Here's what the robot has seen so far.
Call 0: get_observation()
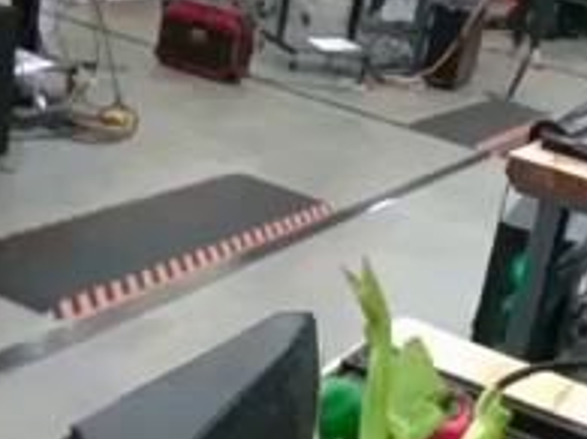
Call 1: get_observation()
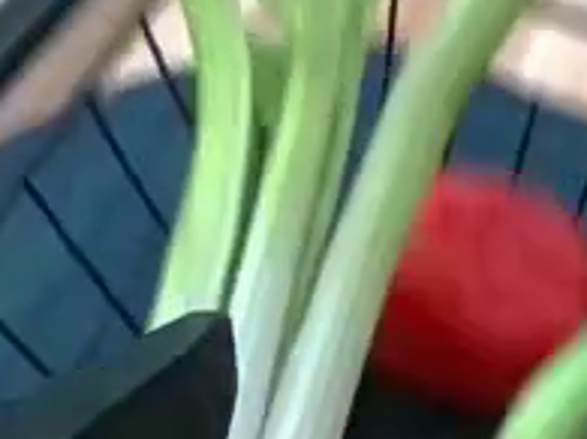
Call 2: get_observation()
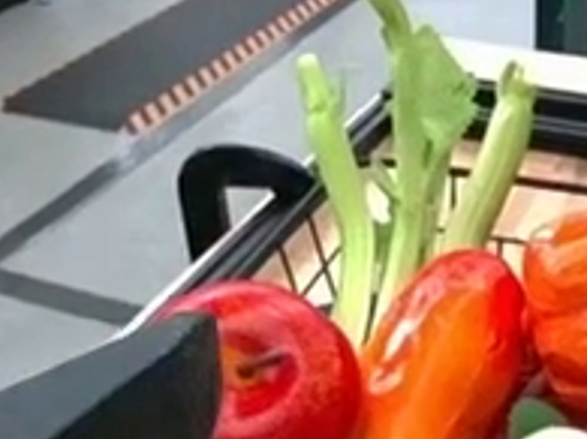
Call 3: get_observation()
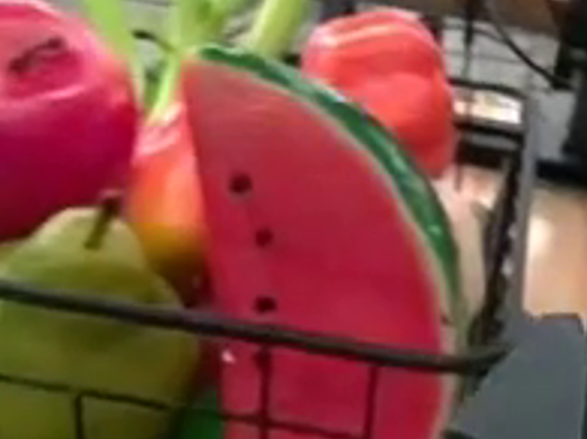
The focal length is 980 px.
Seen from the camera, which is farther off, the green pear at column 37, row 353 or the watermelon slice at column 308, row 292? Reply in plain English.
Probably the green pear.
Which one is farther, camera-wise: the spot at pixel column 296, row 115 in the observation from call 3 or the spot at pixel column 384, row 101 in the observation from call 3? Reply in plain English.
Probably the spot at pixel column 384, row 101 in the observation from call 3.
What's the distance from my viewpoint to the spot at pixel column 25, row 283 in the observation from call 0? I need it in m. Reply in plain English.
The spot at pixel column 25, row 283 in the observation from call 0 sits about 3.09 m away.
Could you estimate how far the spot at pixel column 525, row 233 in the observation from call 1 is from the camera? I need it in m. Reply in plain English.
About 0.31 m from the camera.
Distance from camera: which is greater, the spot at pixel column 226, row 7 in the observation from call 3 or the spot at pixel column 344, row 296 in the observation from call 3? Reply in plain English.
The spot at pixel column 226, row 7 in the observation from call 3 is deeper.
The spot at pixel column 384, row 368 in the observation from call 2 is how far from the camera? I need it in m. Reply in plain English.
About 0.37 m.
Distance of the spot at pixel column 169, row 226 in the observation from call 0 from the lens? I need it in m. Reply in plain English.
3.64 m.
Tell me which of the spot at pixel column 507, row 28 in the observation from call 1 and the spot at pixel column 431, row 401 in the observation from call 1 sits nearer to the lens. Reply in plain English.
Should be the spot at pixel column 507, row 28 in the observation from call 1.
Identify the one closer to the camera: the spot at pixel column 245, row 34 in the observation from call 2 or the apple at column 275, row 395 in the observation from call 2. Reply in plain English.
The apple at column 275, row 395 in the observation from call 2 sits closer.
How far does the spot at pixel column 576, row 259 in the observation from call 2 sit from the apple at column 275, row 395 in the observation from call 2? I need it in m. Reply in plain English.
About 0.12 m, straight-line.
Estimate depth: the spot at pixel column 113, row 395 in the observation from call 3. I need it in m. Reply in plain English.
0.29 m.
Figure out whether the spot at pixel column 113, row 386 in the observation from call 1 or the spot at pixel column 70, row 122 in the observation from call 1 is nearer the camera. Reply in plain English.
The closer one is the spot at pixel column 113, row 386 in the observation from call 1.
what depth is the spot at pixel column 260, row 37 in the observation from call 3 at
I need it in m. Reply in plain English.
Estimated at 0.49 m.
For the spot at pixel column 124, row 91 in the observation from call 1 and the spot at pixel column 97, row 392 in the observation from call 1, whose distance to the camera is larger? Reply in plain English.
That's the spot at pixel column 124, row 91 in the observation from call 1.
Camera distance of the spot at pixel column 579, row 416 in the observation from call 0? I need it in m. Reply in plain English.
Depth: 0.85 m.
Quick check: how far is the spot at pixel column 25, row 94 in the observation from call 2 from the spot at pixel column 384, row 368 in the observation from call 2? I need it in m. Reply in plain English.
It comes to 2.97 m.
